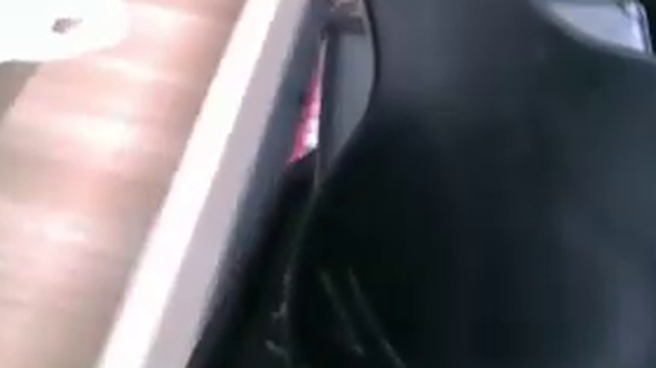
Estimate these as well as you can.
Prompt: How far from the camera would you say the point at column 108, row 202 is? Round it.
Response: 77 cm.

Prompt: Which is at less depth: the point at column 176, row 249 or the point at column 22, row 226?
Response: The point at column 176, row 249.

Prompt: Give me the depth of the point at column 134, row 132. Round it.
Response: 84 cm.

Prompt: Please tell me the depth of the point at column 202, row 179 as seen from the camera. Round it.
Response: 61 cm.

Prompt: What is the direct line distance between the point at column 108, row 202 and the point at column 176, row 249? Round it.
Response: 24 cm.

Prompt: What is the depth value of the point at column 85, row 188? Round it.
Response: 78 cm.

